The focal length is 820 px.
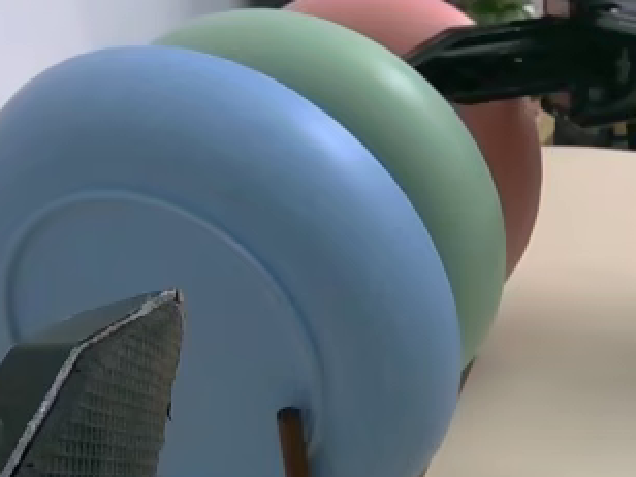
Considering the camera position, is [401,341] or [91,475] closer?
[91,475]

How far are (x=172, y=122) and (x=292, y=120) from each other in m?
0.033

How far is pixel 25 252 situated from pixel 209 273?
0.219ft

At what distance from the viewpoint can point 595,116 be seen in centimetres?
32.9

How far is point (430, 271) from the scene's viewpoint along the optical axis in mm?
244

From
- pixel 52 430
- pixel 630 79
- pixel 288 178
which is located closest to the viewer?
pixel 52 430

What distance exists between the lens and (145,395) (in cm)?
9.0

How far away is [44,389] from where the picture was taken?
0.071 metres

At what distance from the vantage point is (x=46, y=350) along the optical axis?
3.04 inches

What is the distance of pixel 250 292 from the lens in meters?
0.240

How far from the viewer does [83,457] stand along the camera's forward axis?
0.240ft

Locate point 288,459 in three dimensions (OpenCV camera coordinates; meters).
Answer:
(-0.009, 0.070, 0.259)

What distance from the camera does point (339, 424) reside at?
25.3cm

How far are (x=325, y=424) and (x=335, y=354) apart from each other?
0.091 ft

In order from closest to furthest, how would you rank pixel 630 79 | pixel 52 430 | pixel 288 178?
pixel 52 430 → pixel 288 178 → pixel 630 79

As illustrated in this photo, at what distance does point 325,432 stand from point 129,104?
115mm

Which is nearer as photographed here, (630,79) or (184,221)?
(184,221)

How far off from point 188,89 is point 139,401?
0.156 meters

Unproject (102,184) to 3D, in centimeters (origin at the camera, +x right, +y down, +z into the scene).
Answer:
(-6.3, -1.6, 24.4)

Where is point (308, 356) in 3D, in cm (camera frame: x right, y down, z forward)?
(-0.2, 3.5, 24.3)

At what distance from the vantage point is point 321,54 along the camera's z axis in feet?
0.967

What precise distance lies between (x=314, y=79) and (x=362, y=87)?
0.017m
